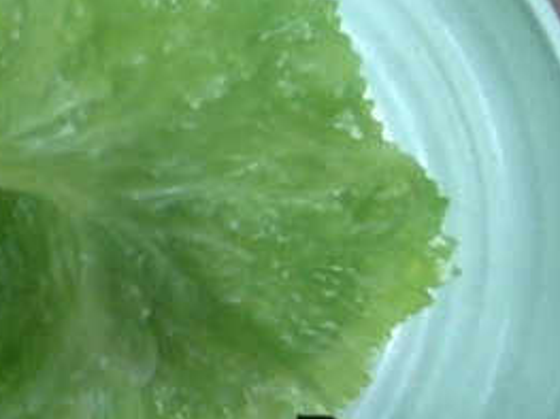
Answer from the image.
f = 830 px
Query: Range to point column 143, row 94? Report lengths in metres. Return JSON.
Result: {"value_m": 0.138}
Query: what is distance of point column 433, row 152 to the camera
Report lengths in metres. Return JSON.
Result: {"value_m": 0.175}
Query: Need depth of point column 267, row 356 from the camera. Report lengths in metres. Return JSON.
Result: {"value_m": 0.166}
